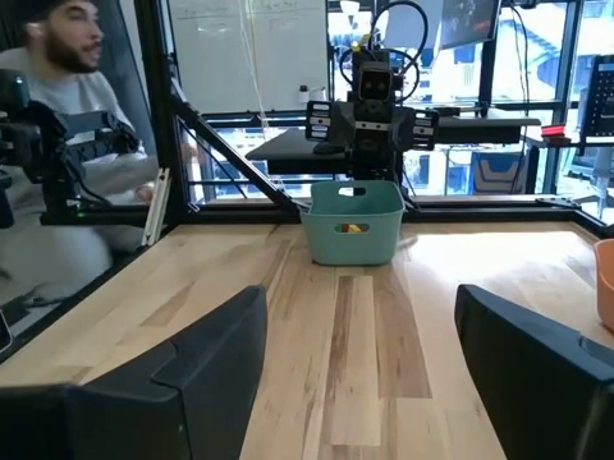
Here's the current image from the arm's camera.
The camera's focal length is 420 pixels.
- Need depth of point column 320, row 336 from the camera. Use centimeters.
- 42.8 cm
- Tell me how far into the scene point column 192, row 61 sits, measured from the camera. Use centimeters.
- 325.4 cm
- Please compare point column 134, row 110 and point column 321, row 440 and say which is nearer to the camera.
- point column 321, row 440
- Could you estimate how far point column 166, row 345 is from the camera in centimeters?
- 7.4 cm
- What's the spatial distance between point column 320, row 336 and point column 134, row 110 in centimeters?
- 281.1 cm
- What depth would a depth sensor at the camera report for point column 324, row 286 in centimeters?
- 53.3 cm
